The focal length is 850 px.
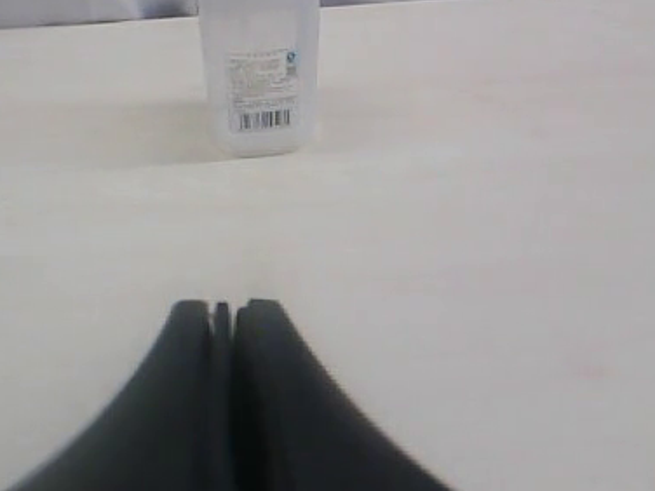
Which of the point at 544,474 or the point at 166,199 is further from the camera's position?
the point at 166,199

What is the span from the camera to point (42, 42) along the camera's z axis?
2.024ft

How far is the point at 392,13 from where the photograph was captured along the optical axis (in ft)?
2.146

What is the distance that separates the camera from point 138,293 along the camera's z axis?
403 mm

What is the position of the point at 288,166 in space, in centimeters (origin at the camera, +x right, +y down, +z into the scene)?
(-2.2, -4.5, 48.9)

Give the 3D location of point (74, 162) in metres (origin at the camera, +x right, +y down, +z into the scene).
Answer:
(-0.149, -0.048, 0.490)

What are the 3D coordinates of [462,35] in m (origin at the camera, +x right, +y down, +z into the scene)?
(0.097, -0.152, 0.624)

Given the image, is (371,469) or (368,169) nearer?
(371,469)

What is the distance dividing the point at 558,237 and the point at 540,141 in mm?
90

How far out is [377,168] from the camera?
488 mm

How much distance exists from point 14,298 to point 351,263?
162 millimetres

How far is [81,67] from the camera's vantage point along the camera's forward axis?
1.917ft

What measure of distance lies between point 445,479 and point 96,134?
30.3 cm

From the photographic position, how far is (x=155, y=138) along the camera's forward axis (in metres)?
0.511

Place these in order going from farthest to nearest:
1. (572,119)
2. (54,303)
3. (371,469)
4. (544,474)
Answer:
(572,119) → (54,303) → (544,474) → (371,469)

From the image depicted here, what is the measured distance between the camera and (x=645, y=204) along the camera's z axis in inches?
18.30

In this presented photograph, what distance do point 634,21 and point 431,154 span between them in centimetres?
24.2

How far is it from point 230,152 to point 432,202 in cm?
12.1

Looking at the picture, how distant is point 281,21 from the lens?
0.442 metres

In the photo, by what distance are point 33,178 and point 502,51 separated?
1.083 feet

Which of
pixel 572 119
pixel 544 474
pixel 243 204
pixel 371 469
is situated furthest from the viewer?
pixel 572 119

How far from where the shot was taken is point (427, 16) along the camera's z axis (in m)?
0.651
